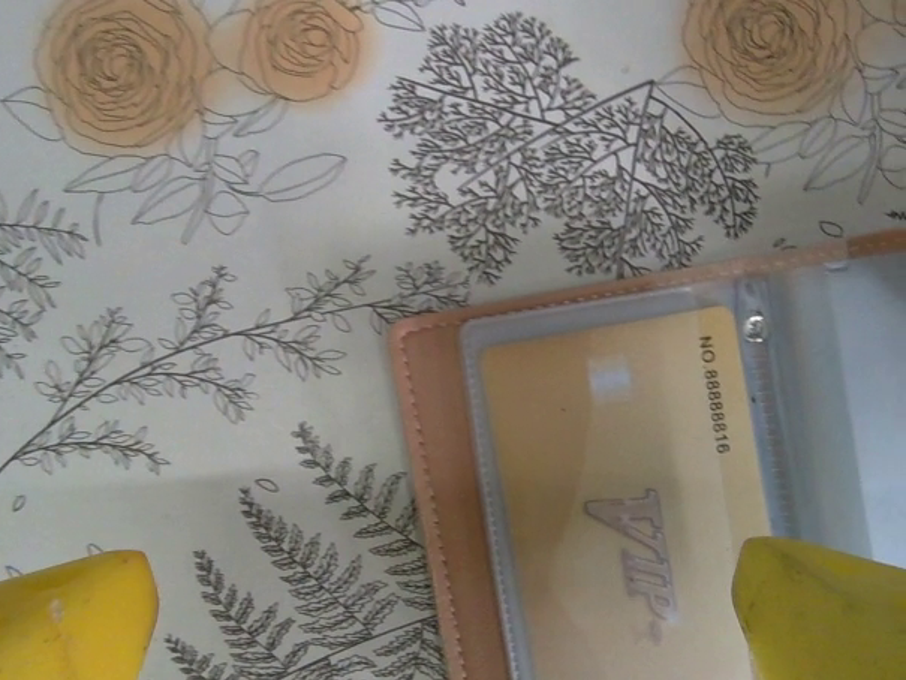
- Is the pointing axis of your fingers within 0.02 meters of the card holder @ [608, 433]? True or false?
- false
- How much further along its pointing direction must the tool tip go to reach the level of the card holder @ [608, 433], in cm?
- 4.2 centimeters
